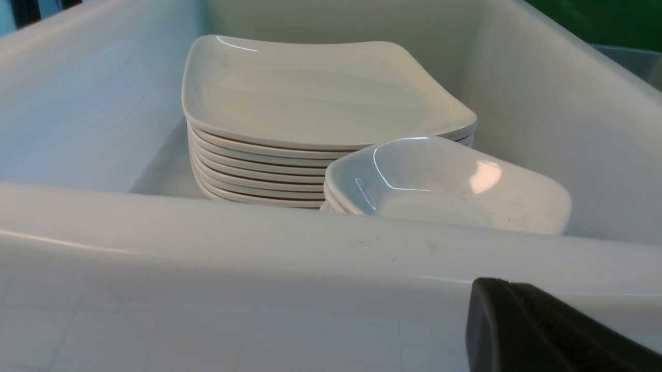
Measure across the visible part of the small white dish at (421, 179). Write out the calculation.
Actual size ≈ 12.9 cm
Opposite edges: (328, 168), (568, 194)
Apparent size = √((568 − 328)² + (194 − 168)²) = 241 px
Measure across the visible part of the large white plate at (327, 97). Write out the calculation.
Actual size ≈ 23.3 cm
Opposite edges: (183, 89), (458, 100)
Apparent size = √((458 − 183)² + (100 − 89)²) = 275 px
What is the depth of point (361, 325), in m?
0.131
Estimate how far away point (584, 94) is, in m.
0.329
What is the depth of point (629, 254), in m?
0.144
